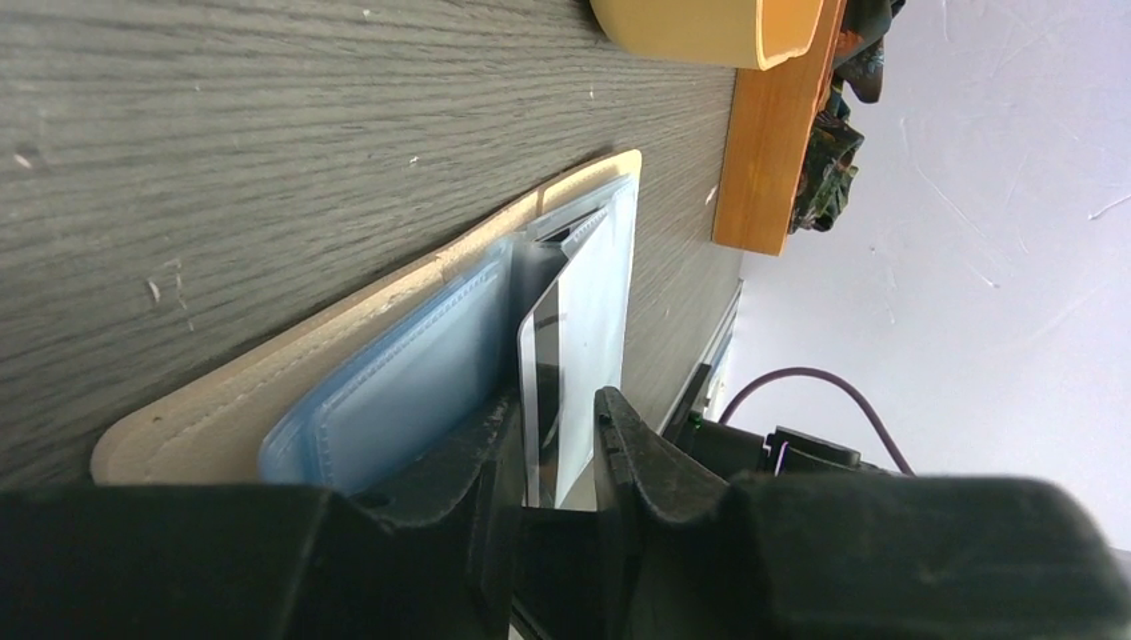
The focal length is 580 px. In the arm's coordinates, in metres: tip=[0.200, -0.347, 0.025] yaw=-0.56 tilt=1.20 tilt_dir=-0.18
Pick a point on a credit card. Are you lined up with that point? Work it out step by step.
Credit card: pixel (540, 360)
Going straight down, the gripper lands at: (555, 392)
Offset right in the picture ≈ -0.010 m
Offset up in the picture ≈ 0.016 m
Picture right, in the arm's axes = (cos(yaw), sin(yaw)) = (cos(-0.56), sin(-0.56)) = (0.847, -0.531)
Picture up, in the arm's axes = (-sin(yaw), cos(yaw)) = (0.531, 0.847)
Move = offset right × picture right + offset up × picture up = -0.010 × (0.847, -0.531) + 0.016 × (0.531, 0.847) = (0.000, 0.019) m
Goal = tip + move = (0.200, -0.347) + (0.000, 0.019) = (0.200, -0.328) m
Length of the move = √(0.000² + 0.019²) = 0.019 m
Lined up (within 0.02 m)? 0.019 < 0.02, so yes
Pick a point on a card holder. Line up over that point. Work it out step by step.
Card holder: pixel (267, 380)
Going straight down, the gripper lands at: (555, 392)
Offset right in the picture ≈ -0.067 m
Offset up in the picture ≈ 0.043 m
Picture right, in the arm's axes = (cos(yaw), sin(yaw)) = (cos(-0.56), sin(-0.56)) = (0.847, -0.531)
Picture up, in the arm's axes = (-sin(yaw), cos(yaw)) = (0.531, 0.847)
Move = offset right × picture right + offset up × picture up = -0.067 × (0.847, -0.531) + 0.043 × (0.531, 0.847) = (-0.034, 0.072) m
Goal = tip + move = (0.200, -0.347) + (-0.034, 0.072) = (0.166, -0.275) m
Length of the move = √((-0.034)² + 0.072²) = 0.080 m
Lined up to begin with (within 0.02 m)? 0.080 ≥ 0.02, so no
